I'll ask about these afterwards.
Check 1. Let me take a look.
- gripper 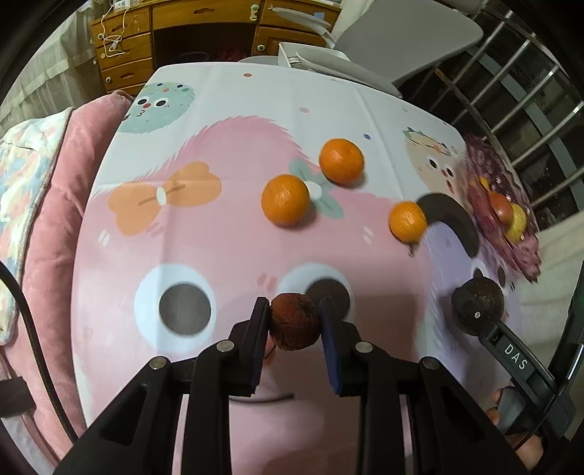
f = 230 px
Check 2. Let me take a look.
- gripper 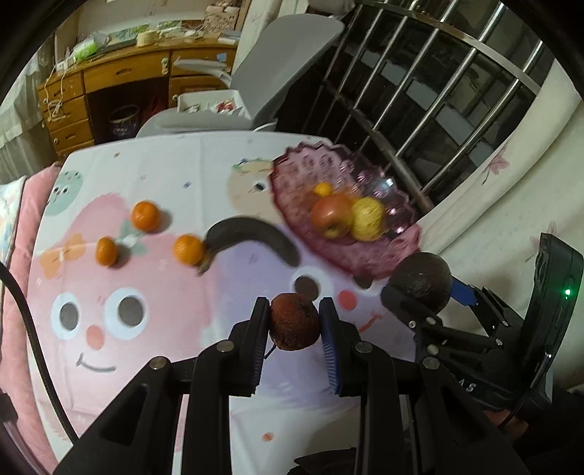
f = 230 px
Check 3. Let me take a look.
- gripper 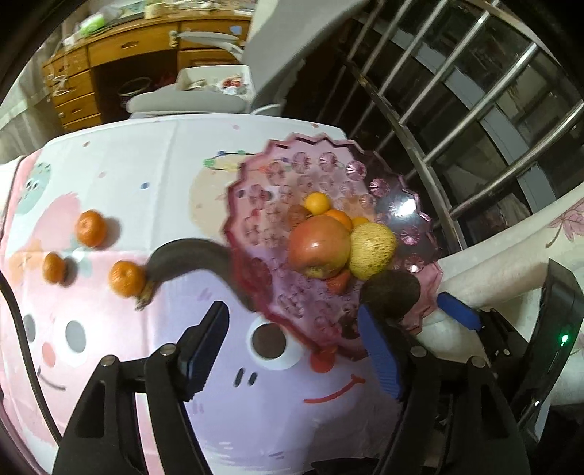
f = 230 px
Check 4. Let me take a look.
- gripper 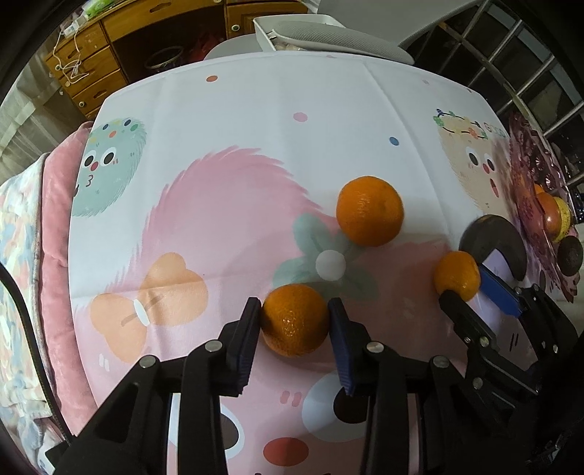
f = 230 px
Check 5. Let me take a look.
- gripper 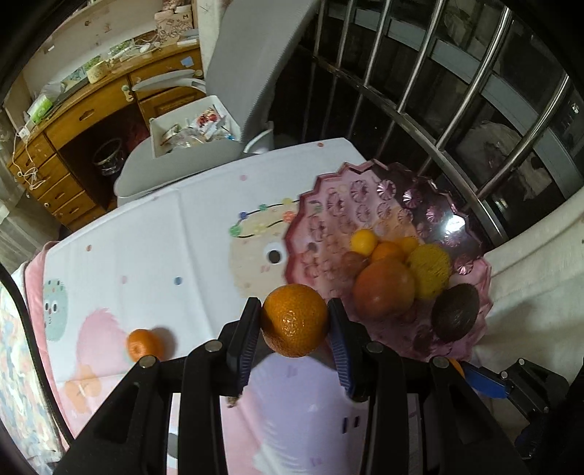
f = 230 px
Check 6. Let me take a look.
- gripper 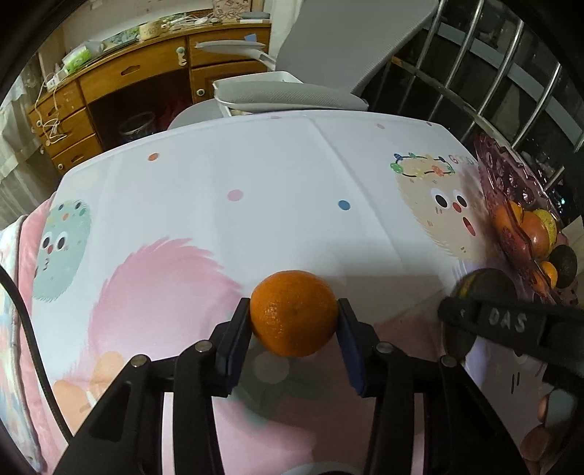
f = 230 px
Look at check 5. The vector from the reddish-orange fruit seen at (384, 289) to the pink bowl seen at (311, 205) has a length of 115 mm.
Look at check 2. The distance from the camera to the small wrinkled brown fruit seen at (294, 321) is 105 mm.
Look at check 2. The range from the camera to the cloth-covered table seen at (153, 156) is 348 mm.
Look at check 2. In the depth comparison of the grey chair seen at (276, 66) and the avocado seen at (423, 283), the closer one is the avocado.
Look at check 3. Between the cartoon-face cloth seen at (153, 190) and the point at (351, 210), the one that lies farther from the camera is the point at (351, 210).
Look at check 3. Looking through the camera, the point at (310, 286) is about 255 mm away.
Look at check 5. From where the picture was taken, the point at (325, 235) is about 257 mm away.
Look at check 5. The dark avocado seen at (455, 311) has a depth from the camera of 178 mm.
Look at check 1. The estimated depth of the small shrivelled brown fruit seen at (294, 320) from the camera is 101 mm.
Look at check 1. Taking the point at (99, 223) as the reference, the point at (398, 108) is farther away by 176 mm.
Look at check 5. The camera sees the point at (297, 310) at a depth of 103 mm.
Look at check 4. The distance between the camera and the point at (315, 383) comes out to 131 mm.
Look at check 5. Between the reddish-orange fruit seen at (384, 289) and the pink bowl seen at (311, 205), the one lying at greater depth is the pink bowl.
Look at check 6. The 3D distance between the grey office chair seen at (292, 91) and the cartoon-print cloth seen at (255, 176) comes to 157 mm.
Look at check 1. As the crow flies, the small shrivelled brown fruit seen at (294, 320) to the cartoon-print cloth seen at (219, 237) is 102 mm.
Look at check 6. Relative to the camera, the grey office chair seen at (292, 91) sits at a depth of 245 mm.
